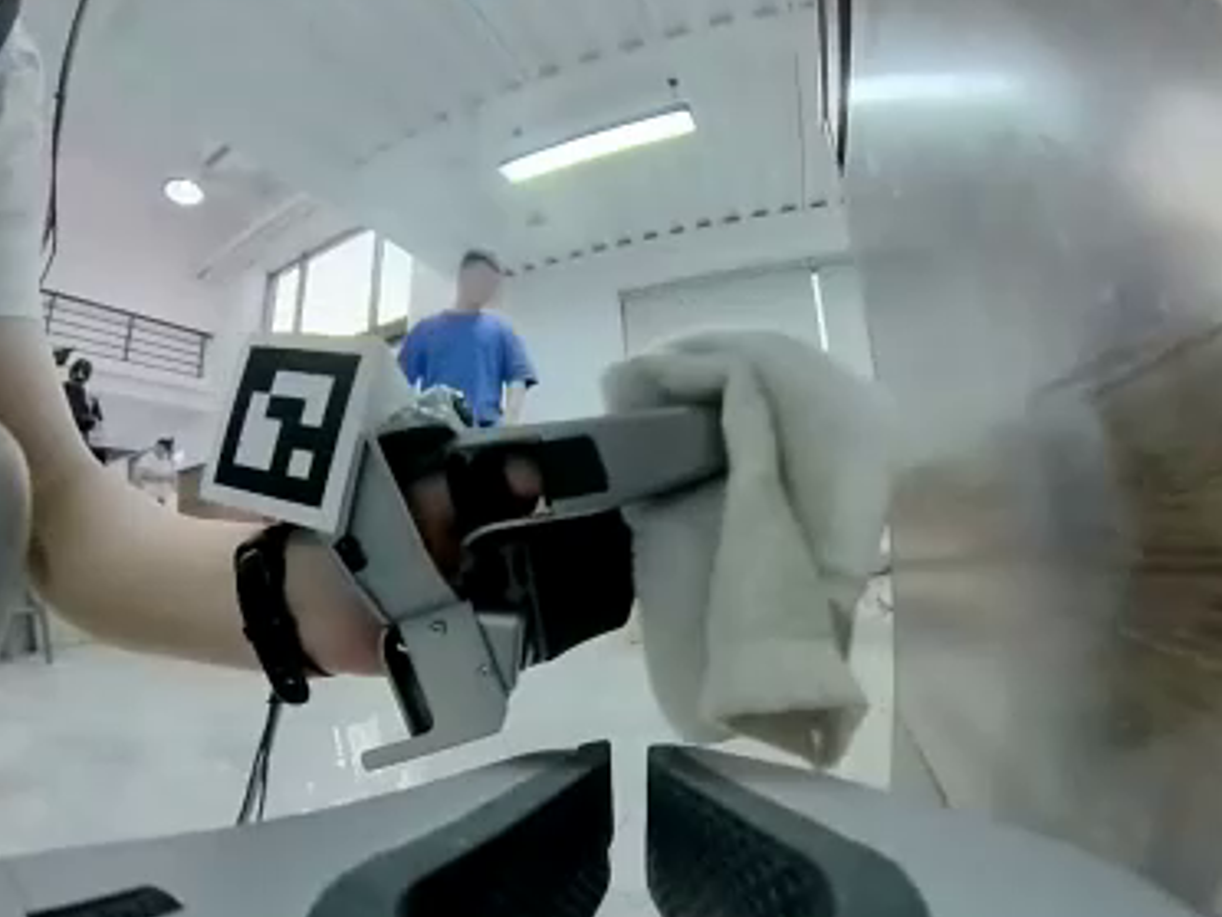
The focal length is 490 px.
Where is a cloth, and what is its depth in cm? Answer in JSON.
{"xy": [753, 573], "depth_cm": 15.6}
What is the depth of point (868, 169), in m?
0.293
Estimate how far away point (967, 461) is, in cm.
20.9
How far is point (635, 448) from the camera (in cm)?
17.3
